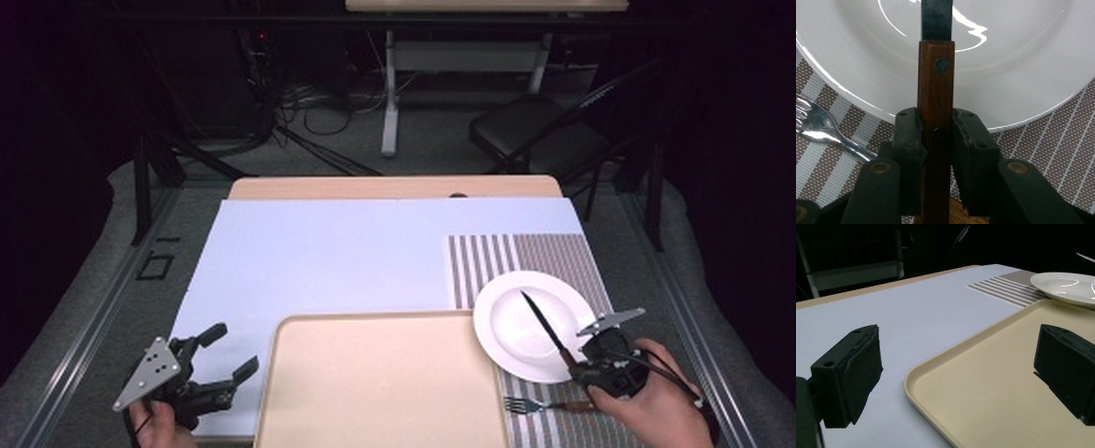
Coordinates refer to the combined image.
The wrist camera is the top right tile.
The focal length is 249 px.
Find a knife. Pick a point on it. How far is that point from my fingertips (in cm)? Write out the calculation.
Where the fingertips would meet: at (932, 128), depth ≈ 11.2 cm
Knife: at (935, 80), depth ≈ 8.4 cm
Ahead = object depth − fingertip depth = 8.4 − 11.2 = -2.8 cm
Right of the fingertips ≈ -0.1 cm
Down from the fingertips ≈ -1.8 cm
Distance = √(ahead² + right² + down²) = √((-2.8)² + (-0.1)² + (-1.8)²) = 3.3 cm
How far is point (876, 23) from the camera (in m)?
0.162
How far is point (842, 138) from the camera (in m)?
0.165
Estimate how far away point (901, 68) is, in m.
0.148
